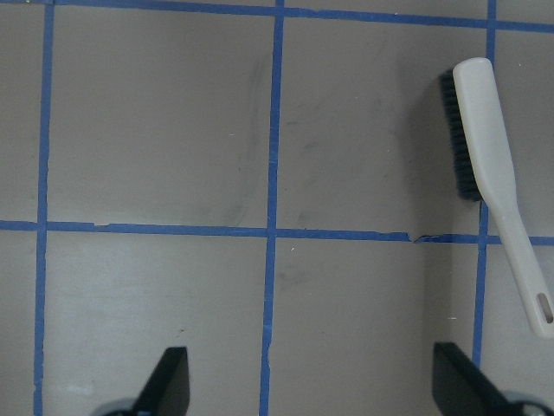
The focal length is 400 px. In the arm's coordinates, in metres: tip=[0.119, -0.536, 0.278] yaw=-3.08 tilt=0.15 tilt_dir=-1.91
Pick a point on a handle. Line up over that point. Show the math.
Handle: at (533, 292)
Spot straight below the gripper: (277, 272)
Gap right in the picture ≈ 0.230 m
Gap up in the picture ≈ -0.017 m
Picture right, in the arm's axes = (cos(yaw), sin(yaw)) = (cos(-3.08), sin(-3.08)) = (-0.998, -0.062)
Picture up, in the arm's axes = (-sin(yaw), cos(yaw)) = (0.062, -0.998)
Move = gap right × picture right + gap up × picture up = 0.230 × (-0.998, -0.062) + (-0.017) × (0.062, -0.998) = (-0.231, 0.003) m
Target = tip + move = (0.119, -0.536) + (-0.231, 0.003) = (-0.112, -0.533) m
Distance to move = √((-0.231)² + 0.003²) = 0.231 m
Lined up before the move (within 0.02 m)? 0.231 ≥ 0.02, so no
